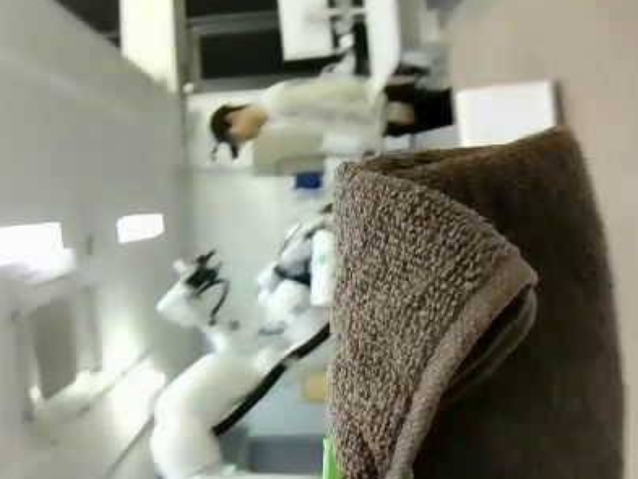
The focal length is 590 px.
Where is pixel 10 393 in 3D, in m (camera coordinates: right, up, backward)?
(-1.437, -0.706, -2.440)

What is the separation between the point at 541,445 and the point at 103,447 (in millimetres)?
3784

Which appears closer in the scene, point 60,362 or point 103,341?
point 60,362

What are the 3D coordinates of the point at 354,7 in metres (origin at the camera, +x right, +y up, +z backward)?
(0.356, 2.087, -5.070)

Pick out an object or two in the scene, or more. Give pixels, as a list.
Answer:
- towel [469,362]

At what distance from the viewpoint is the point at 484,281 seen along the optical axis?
117 mm

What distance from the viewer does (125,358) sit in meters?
4.025

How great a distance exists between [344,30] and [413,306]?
16.785 ft

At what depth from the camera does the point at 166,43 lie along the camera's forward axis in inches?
235.34

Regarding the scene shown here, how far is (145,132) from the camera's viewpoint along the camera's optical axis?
5.019 meters

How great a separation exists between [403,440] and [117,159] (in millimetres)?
4425

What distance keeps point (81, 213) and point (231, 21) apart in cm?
367.8

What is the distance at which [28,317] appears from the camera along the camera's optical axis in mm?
2725

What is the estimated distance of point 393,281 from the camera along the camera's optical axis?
0.123 m

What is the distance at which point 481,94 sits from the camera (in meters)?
0.633

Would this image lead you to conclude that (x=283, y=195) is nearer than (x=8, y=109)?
No

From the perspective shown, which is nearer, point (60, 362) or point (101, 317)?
point (60, 362)

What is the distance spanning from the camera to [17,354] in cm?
255.7
